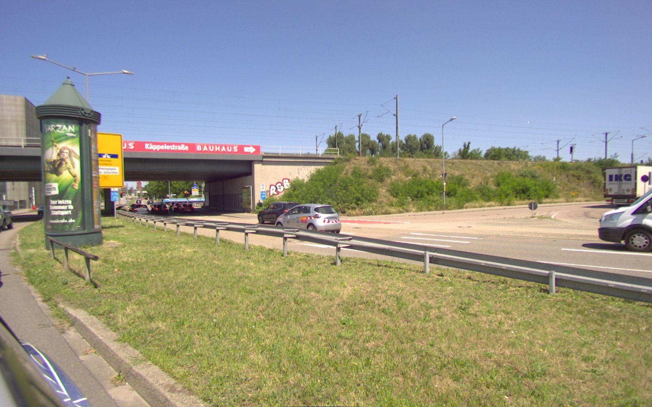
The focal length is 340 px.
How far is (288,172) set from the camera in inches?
1617

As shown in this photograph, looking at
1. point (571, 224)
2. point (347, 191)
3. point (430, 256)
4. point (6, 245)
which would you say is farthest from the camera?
point (347, 191)

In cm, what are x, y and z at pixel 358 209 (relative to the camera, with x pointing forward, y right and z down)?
(3284, 368, 66)

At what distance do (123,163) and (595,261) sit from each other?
2163 centimetres

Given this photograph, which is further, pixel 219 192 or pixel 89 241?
pixel 219 192

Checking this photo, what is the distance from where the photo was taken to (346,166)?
4098cm

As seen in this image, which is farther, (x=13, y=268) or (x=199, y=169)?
(x=199, y=169)

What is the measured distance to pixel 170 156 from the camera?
36056mm

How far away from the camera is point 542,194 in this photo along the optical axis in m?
39.4

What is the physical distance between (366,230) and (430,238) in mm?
5606

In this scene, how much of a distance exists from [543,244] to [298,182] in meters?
28.7

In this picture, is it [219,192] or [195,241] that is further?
[219,192]

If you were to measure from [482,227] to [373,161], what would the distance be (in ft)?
77.7

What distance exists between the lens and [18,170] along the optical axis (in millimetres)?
33069

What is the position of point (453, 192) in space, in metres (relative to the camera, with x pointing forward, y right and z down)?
(38.80, 15.20, -1.14)

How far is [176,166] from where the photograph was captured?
3826 cm

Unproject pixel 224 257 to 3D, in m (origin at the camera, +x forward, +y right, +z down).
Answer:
(9.17, -2.60, 1.45)

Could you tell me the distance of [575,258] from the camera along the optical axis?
8.99 meters

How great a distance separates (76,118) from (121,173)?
381 inches

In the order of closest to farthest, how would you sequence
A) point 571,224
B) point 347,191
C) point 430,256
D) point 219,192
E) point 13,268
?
point 430,256, point 13,268, point 571,224, point 347,191, point 219,192

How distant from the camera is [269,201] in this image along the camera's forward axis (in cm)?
3856

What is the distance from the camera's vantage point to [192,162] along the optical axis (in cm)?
3885

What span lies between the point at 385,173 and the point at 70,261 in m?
33.2
